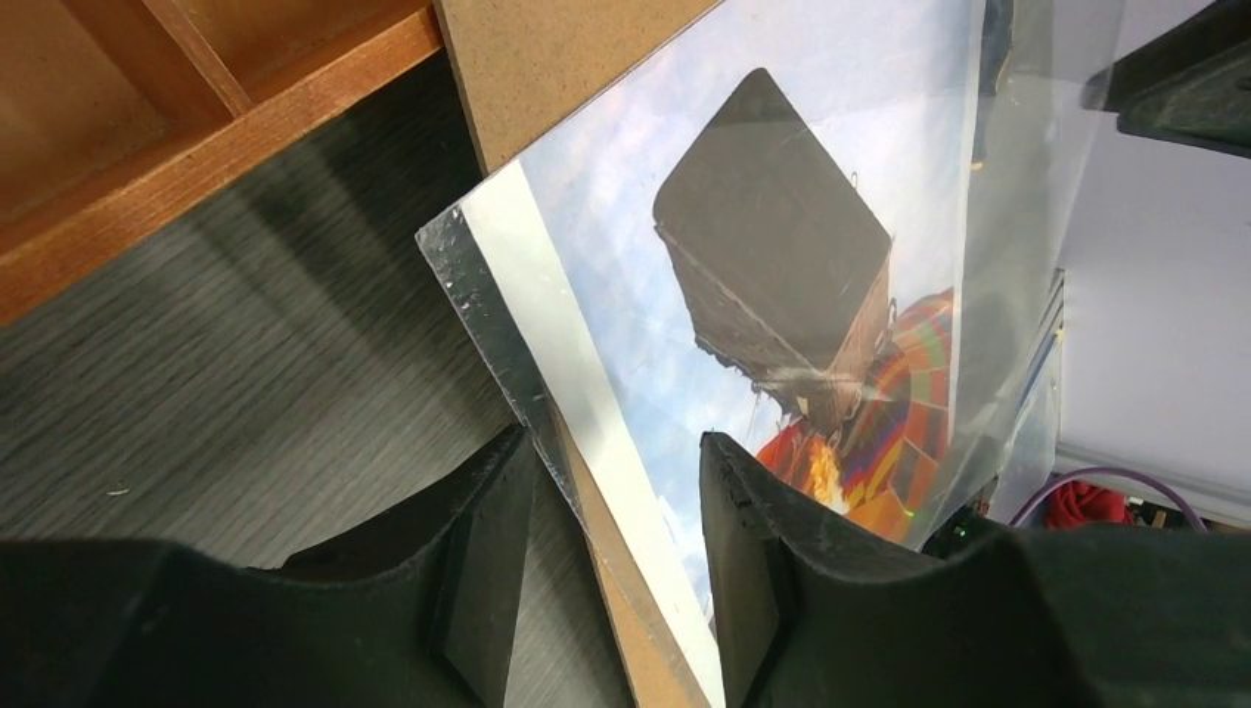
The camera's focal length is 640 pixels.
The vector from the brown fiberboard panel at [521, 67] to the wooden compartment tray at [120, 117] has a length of 71 mm.
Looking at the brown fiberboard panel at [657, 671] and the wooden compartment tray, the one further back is the brown fiberboard panel.
